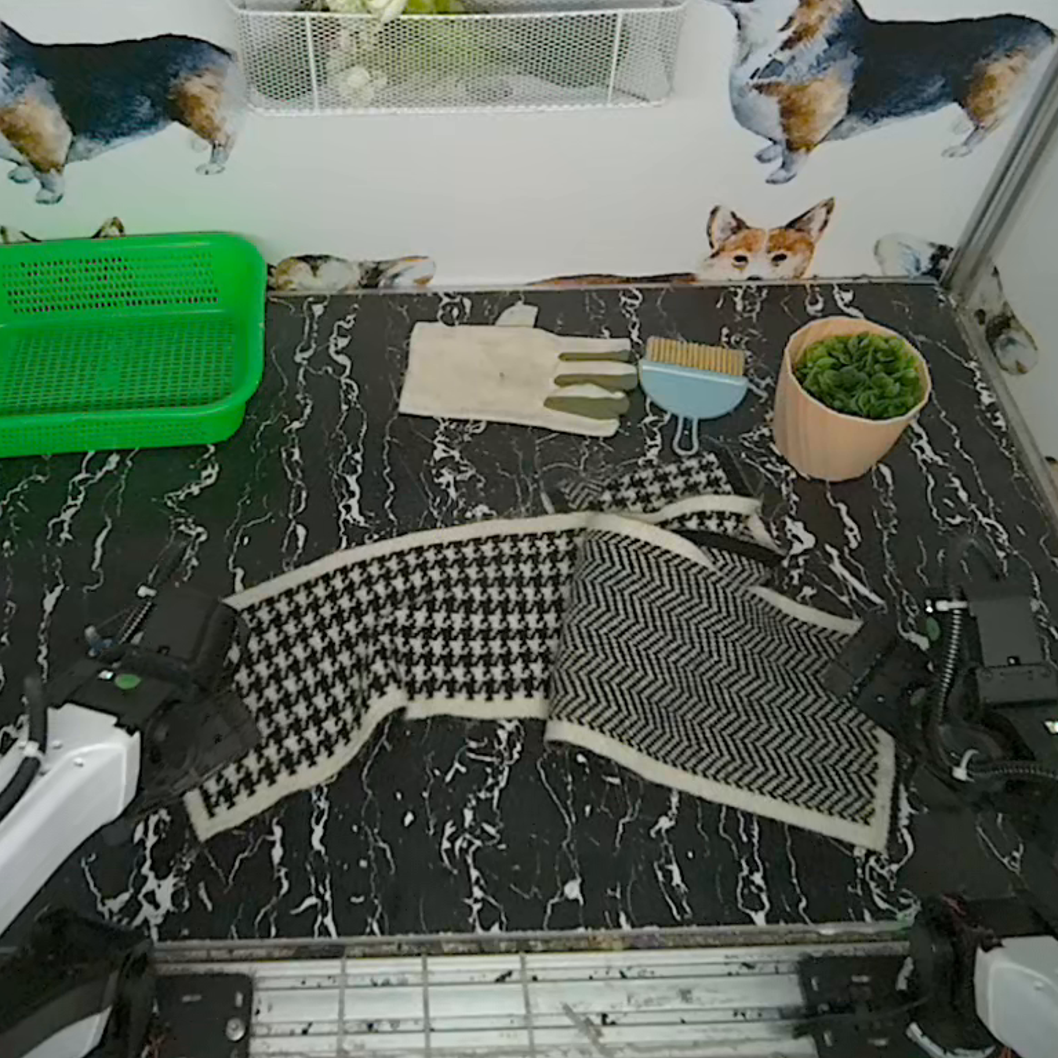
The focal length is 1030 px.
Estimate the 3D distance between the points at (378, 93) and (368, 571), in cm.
44.7
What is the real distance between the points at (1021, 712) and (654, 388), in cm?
58.6
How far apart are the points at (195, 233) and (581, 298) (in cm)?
46.2
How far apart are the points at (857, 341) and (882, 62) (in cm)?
29.1
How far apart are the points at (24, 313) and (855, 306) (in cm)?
98.8
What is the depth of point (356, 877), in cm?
82.7
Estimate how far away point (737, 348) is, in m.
1.187
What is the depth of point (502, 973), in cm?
79.2
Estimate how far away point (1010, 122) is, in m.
1.111
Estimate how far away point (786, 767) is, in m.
0.873
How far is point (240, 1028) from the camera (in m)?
0.750
